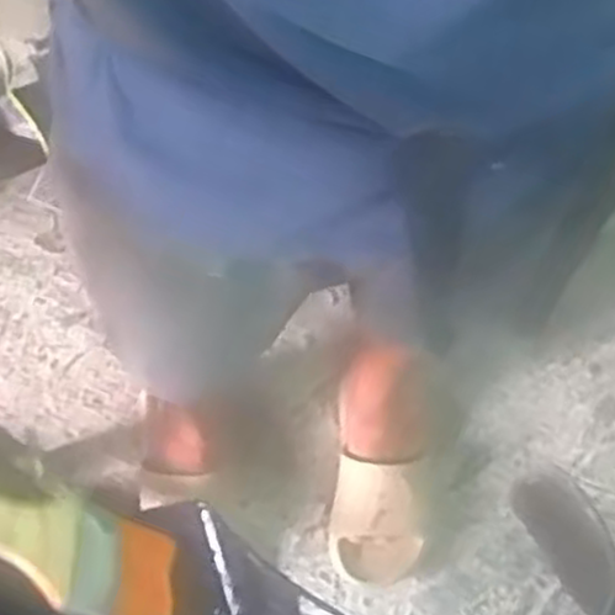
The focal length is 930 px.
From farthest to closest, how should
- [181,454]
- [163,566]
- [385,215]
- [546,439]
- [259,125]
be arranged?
[546,439] → [181,454] → [385,215] → [259,125] → [163,566]

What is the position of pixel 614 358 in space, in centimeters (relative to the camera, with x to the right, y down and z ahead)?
(41.0, 6.9, 132.6)

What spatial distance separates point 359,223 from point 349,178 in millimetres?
38

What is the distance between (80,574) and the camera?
325mm

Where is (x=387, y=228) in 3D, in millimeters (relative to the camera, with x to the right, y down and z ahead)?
(40, -41, 492)

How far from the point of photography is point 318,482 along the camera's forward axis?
121.7 cm

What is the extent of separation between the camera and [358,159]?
17.58 inches

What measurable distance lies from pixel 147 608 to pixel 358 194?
22.5 centimetres

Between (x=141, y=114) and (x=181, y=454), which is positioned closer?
(x=141, y=114)

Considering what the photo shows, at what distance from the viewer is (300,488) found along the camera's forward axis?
1217 millimetres

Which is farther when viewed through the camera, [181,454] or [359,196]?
[181,454]

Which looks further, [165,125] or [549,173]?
[549,173]

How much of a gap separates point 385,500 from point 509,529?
0.181 m

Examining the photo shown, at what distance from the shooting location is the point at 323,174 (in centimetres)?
45.8

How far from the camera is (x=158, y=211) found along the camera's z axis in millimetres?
493

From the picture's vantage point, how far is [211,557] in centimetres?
40.3

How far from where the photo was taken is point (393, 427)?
116.7cm

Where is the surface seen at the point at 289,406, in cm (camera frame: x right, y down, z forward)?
(-2.7, 13.3, 125.9)

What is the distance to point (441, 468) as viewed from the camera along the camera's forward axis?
123.8cm

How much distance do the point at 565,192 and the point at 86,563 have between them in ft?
1.099

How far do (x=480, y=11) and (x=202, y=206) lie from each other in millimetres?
193

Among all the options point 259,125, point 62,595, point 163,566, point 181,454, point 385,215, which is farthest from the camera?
point 181,454

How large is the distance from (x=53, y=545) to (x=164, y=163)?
21.5cm
